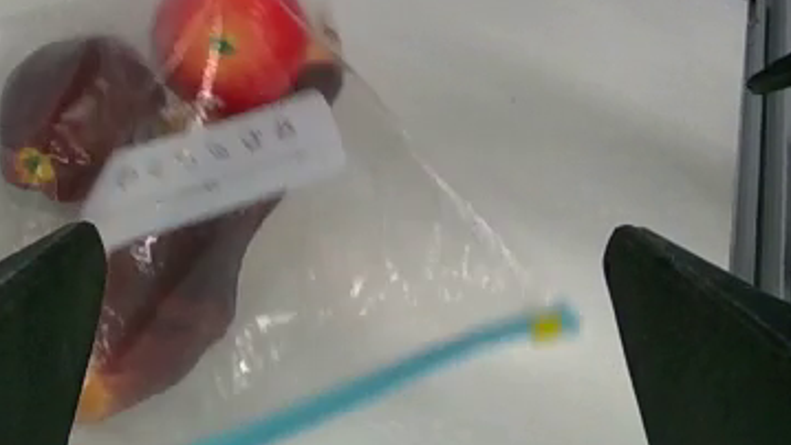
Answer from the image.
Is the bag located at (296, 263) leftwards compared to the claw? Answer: yes
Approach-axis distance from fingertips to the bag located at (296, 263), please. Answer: 7.0 in
